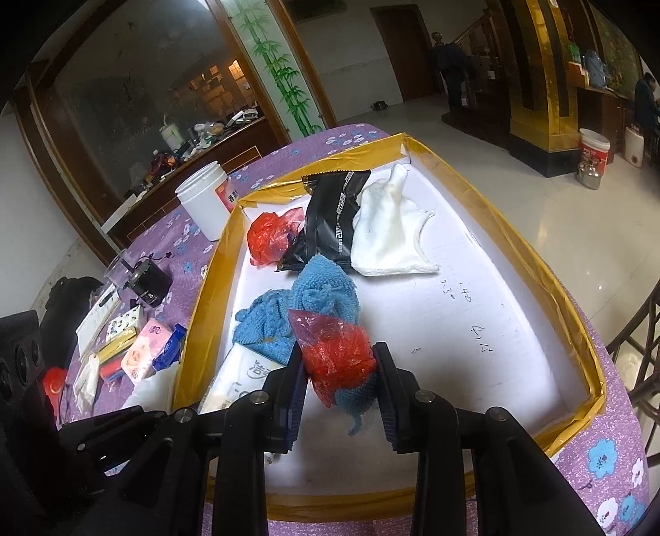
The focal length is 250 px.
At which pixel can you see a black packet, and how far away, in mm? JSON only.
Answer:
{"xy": [334, 215], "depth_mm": 203}

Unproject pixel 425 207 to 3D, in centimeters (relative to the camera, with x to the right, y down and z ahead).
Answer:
(8.2, -7.0, 21.6)

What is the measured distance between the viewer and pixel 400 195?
183 mm

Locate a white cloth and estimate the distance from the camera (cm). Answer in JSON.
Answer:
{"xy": [392, 231], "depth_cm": 17.5}

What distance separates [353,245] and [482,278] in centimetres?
9.3

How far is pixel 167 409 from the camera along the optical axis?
0.138m

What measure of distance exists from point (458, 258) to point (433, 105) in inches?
163.46

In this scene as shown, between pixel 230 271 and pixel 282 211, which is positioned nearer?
pixel 230 271

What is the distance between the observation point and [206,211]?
328 mm

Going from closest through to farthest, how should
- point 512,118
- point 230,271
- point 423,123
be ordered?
1. point 230,271
2. point 512,118
3. point 423,123

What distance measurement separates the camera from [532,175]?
130.0cm

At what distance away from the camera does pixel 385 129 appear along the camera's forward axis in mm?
2701

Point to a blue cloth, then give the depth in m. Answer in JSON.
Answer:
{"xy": [355, 396], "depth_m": 0.099}

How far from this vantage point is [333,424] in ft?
0.419

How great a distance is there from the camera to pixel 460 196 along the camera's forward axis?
0.569ft

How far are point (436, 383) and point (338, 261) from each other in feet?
0.368

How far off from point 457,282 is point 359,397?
0.336 ft

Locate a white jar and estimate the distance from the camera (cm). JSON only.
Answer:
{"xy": [206, 202], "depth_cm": 31.9}

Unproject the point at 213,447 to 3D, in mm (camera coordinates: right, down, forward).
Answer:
(-39, 52, 62)

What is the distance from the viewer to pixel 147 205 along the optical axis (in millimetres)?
1033

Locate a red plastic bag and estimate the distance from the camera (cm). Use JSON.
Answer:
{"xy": [338, 355], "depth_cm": 9.5}

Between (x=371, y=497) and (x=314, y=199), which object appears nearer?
(x=371, y=497)
